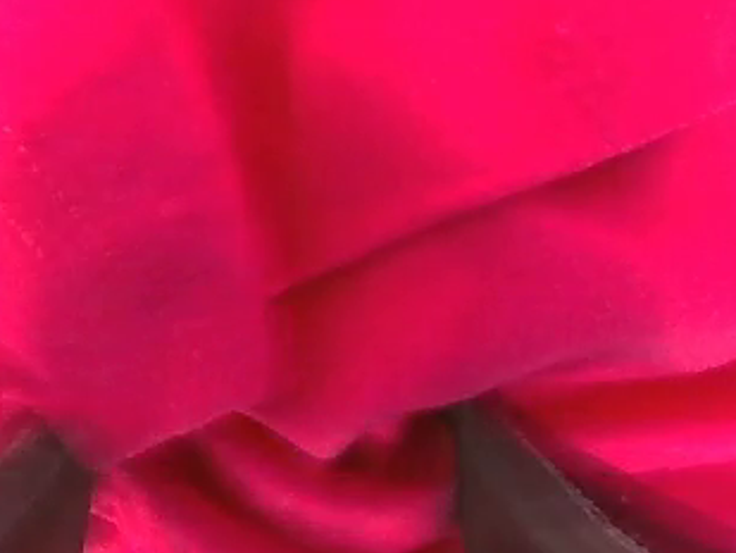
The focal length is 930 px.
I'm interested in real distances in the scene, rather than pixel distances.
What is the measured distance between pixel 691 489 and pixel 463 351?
0.047 m

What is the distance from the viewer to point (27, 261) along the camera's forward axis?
0.114 m

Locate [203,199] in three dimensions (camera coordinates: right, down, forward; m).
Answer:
(-0.021, -0.010, 0.115)

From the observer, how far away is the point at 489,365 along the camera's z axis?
0.120 metres

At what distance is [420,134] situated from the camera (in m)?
0.114

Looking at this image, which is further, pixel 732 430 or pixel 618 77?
pixel 732 430

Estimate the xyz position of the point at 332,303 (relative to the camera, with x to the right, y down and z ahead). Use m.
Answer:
(-0.005, 0.004, 0.121)

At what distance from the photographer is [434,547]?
0.137 m

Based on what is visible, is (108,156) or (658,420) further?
(658,420)

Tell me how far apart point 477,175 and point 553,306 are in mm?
19

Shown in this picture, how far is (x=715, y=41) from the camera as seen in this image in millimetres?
110

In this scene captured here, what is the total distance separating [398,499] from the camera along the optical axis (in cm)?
13.1

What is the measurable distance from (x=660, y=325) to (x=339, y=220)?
0.042 metres

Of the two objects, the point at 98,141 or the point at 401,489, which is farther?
the point at 401,489

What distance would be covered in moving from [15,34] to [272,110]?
0.032 m

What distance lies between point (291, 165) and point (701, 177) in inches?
2.00

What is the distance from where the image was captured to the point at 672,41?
110 mm

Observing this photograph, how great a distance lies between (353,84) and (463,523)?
0.200ft

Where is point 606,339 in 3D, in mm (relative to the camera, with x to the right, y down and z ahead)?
(30, 8, 120)

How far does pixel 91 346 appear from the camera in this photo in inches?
4.70

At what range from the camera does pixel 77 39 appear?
0.106 m
